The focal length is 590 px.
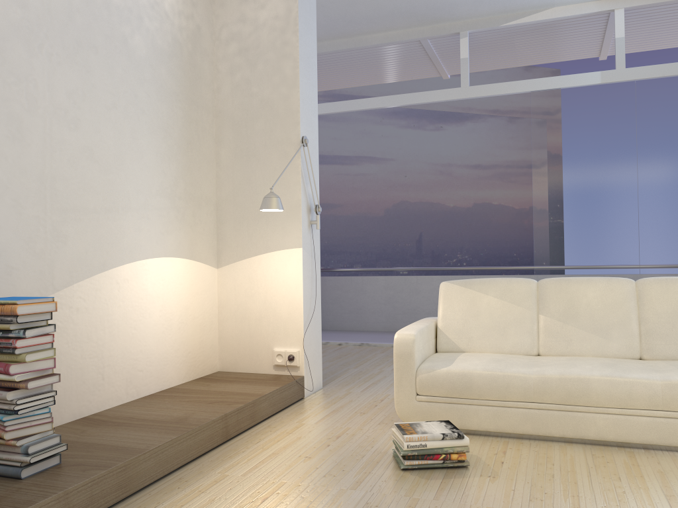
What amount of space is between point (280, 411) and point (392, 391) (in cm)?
94

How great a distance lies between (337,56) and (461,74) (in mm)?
1637

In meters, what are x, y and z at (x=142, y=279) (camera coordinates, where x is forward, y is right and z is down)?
(3.67, -1.23, 0.16)

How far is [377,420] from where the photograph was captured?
3.62m

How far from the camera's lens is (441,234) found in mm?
11890

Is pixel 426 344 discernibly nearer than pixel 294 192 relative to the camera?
Yes

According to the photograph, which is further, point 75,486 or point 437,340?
point 437,340

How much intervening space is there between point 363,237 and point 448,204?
78.8 inches

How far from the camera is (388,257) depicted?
1147 centimetres

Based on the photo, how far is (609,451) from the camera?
2972 mm

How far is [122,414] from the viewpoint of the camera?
127 inches

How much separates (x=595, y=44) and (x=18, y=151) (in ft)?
21.2

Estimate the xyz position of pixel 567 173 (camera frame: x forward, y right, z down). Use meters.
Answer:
(6.07, 2.36, -0.83)

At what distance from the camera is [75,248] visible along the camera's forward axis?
3158 millimetres

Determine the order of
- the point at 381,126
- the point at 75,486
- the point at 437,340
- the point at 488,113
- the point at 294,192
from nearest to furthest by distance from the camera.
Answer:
the point at 75,486 → the point at 437,340 → the point at 294,192 → the point at 381,126 → the point at 488,113

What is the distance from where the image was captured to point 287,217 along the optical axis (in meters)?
4.28

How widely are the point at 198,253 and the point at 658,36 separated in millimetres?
5838

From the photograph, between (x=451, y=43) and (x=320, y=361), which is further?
(x=451, y=43)

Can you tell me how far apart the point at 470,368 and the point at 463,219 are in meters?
9.05

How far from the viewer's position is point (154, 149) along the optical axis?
12.5 feet

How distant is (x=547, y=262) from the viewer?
613cm

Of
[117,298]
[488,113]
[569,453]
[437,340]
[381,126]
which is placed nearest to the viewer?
[569,453]

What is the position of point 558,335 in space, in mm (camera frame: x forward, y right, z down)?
(3637, 1360, 507)
